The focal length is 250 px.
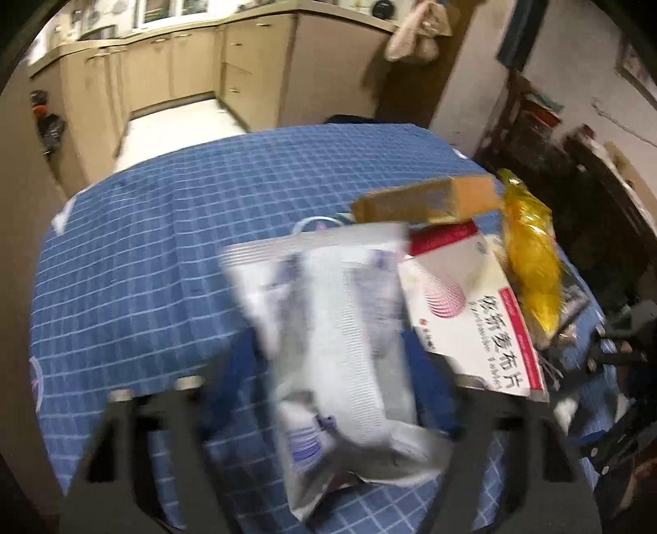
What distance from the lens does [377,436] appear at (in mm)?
77

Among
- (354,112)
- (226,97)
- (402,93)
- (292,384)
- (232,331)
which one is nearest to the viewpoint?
(292,384)

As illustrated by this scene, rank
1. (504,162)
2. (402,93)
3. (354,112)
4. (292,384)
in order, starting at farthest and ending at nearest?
(504,162) > (354,112) > (402,93) > (292,384)

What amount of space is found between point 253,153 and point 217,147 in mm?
46

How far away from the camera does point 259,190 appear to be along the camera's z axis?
197mm

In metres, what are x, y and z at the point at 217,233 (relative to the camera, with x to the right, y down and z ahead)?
(-0.079, -0.027, 0.162)

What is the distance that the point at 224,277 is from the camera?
0.14 meters

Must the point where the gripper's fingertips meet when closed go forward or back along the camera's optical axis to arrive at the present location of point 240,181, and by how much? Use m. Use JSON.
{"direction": "forward", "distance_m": 0.070}

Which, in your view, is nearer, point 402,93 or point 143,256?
point 143,256

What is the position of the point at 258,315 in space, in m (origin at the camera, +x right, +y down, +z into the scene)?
(-0.030, 0.018, 0.102)

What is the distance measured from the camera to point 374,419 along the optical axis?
0.259 feet

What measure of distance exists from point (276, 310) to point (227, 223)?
9.9cm

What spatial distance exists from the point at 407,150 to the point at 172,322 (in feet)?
1.12

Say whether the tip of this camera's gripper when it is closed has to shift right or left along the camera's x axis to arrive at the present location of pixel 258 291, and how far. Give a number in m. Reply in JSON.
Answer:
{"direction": "left", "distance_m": 0.030}

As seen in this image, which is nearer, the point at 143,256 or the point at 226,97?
the point at 143,256

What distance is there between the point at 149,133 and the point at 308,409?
196.0 cm

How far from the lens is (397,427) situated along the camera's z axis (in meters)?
0.08

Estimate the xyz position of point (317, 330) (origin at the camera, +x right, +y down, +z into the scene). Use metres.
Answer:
(-0.005, 0.022, 0.093)

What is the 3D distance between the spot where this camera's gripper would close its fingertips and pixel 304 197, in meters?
0.12

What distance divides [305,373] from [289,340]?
15 millimetres

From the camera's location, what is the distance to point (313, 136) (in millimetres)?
278

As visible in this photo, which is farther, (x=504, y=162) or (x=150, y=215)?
(x=504, y=162)

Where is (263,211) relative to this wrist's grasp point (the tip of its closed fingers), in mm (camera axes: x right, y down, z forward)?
(-51, -80, 52)

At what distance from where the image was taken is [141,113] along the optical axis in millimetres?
1364

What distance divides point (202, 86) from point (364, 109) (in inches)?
63.51

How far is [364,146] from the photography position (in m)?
0.29

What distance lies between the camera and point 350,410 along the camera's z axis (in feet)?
0.26
